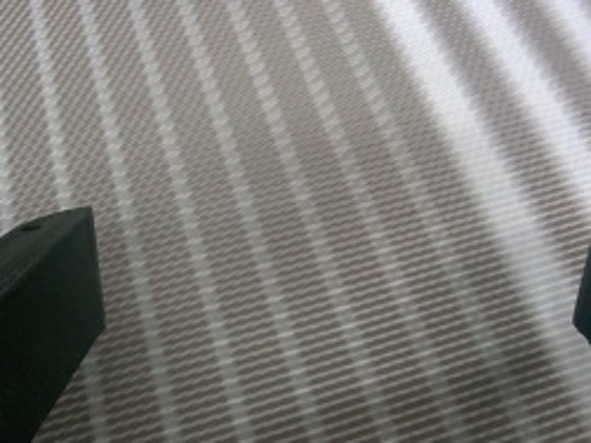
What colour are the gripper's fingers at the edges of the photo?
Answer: Black, or a very dark green
Estimate depth: the placemat seen at (288, 199). Report lengths in centimetres.
Answer: 13.9
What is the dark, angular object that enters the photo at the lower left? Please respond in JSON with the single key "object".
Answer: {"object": "gripper finger"}
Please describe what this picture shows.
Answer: The picture shows a close view of a greyish-brown woven-looking surface with pale stripes running across it, with parts of a dark gripper visible at the left and right edges.
